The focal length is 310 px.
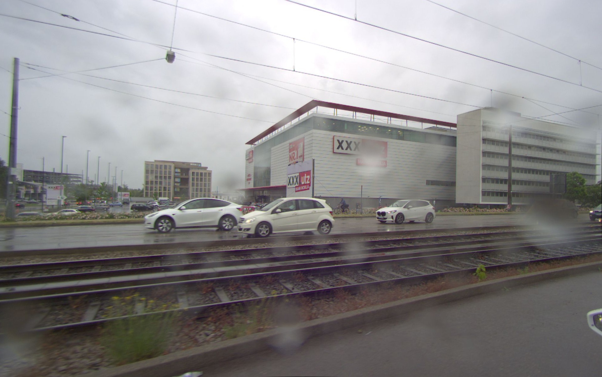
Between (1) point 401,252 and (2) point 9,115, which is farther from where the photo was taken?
(2) point 9,115

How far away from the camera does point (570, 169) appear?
56337 mm

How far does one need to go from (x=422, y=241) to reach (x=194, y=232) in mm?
10295

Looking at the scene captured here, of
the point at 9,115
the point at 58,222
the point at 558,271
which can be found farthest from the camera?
the point at 9,115

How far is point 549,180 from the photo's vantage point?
153 ft

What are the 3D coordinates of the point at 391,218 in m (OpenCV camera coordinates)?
(5.80, 1.74, 20.36)

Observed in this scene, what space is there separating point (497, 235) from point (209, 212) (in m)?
13.5

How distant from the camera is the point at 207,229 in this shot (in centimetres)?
1508

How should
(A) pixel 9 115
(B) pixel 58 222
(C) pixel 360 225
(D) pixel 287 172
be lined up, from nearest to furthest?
(C) pixel 360 225 → (B) pixel 58 222 → (A) pixel 9 115 → (D) pixel 287 172

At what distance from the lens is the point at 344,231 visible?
1257 centimetres

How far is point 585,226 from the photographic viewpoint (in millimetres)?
18380

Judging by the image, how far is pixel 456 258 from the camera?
28.9 feet

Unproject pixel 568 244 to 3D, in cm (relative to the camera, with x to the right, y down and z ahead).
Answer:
(1002, 193, 1164)

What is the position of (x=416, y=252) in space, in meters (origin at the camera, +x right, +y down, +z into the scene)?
(3.39, 1.78, 9.22)

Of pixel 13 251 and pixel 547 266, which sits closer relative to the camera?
pixel 547 266

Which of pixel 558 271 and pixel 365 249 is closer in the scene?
pixel 558 271

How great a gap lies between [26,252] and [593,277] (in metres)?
13.1

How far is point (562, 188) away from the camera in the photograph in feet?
186

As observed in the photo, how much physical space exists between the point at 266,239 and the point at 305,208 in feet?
8.70

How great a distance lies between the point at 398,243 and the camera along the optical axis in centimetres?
1175

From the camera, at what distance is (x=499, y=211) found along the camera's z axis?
3969 centimetres

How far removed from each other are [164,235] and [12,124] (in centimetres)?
1897

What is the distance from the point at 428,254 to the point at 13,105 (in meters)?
30.1
